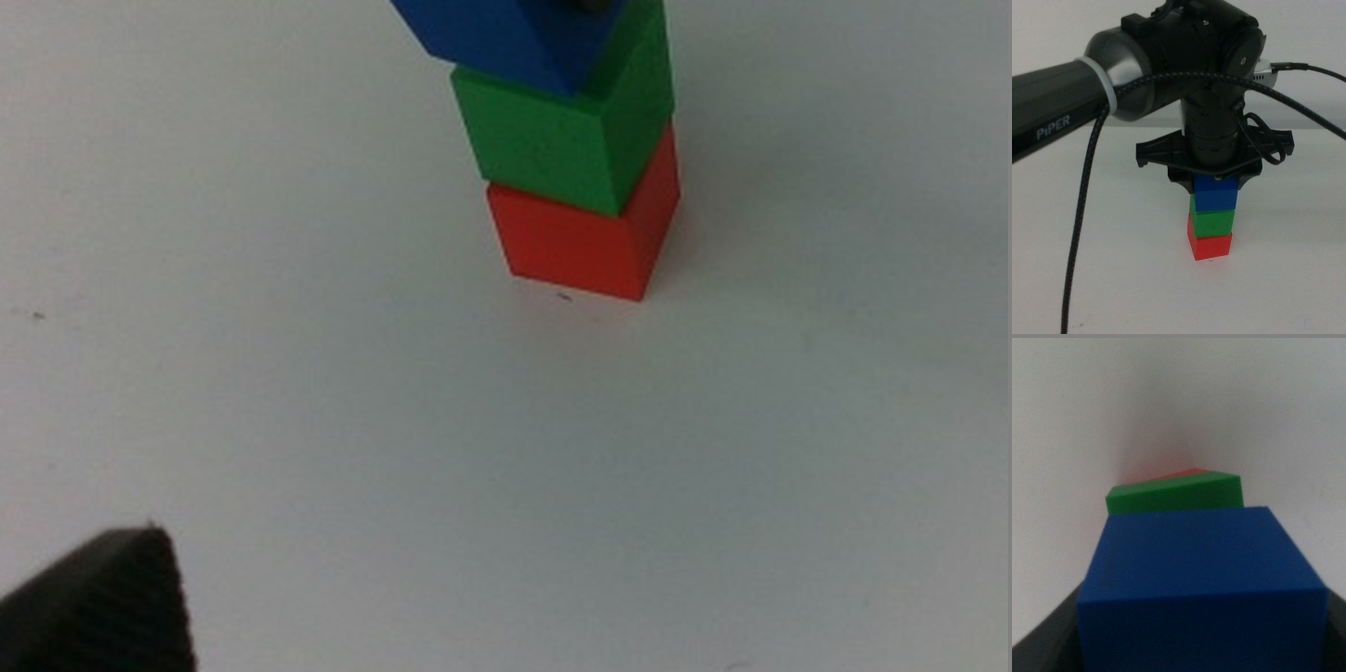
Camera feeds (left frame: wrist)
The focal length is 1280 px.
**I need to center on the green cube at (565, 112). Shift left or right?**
My answer: left.

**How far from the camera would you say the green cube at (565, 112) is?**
I'd estimate 38 cm.

